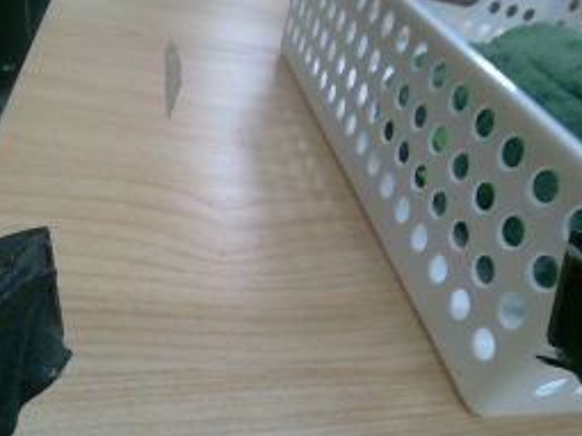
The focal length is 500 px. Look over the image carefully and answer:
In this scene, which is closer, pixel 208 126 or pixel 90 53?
pixel 208 126

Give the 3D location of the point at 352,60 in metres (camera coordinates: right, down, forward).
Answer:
(0.027, -0.070, 0.225)

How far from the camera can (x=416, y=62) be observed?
0.580 feet

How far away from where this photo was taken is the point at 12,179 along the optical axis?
6.70 inches

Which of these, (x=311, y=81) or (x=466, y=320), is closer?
(x=466, y=320)

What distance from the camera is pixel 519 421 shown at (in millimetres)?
155

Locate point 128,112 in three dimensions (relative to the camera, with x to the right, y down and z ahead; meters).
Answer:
(-0.075, -0.049, 0.226)

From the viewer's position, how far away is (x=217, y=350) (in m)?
0.142

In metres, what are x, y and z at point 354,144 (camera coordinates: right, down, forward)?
(0.028, -0.032, 0.223)

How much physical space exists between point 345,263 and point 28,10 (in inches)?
54.81

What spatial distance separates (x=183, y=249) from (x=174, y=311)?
0.028 metres

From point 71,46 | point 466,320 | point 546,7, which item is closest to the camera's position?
point 466,320

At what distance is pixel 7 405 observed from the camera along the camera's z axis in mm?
69

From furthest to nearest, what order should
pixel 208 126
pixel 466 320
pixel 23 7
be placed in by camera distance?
pixel 23 7, pixel 208 126, pixel 466 320

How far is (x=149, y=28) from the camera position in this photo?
0.308m

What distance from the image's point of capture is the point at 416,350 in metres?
0.166

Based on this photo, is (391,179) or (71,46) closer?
(391,179)

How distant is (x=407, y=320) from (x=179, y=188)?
99 millimetres

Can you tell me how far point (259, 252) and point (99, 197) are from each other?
62 mm

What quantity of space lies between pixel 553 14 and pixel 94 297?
1.222 feet

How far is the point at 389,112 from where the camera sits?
7.68 inches

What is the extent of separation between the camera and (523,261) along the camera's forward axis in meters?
0.132

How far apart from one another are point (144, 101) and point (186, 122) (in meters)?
0.024
